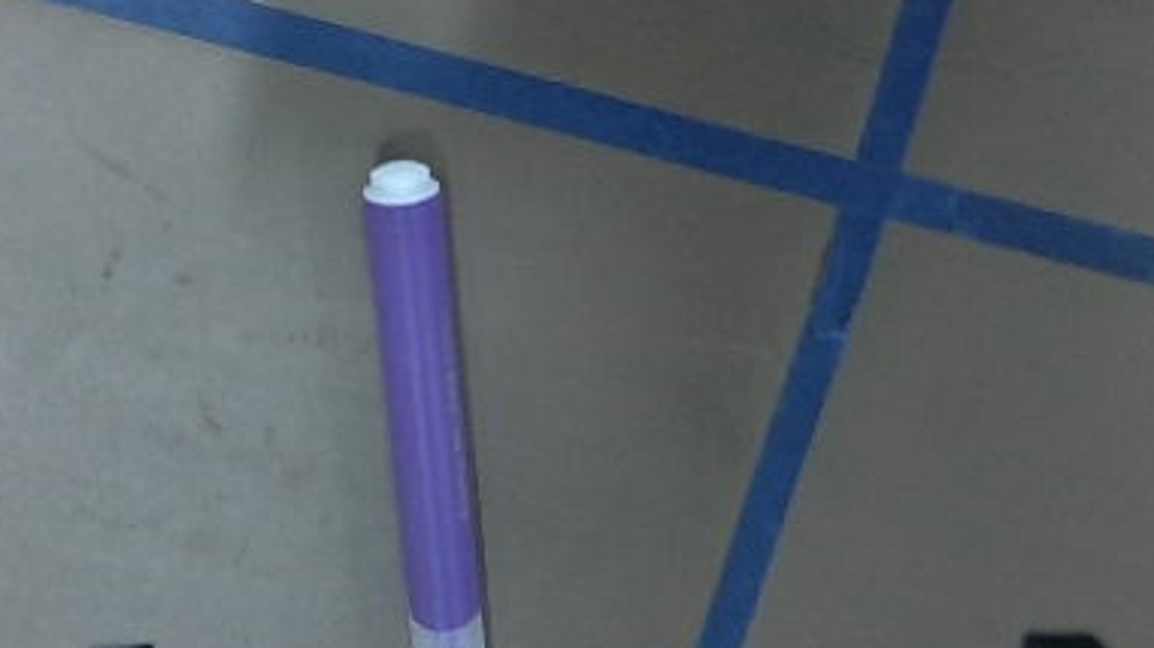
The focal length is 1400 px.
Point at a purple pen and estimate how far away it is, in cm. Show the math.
Position in the image: (407, 219)
Edges: (394, 474), (472, 466)
Size in the image = √((472 - 394)² + (474 - 466)²) = 78 px
Physical size ≈ 1.6 cm
Depth = focal length · physical size / size in the image = 1400 · 1.6 / 78 = 28.7 cm
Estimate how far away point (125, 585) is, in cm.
30.3
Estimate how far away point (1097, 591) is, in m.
0.317
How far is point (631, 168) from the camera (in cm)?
28.8
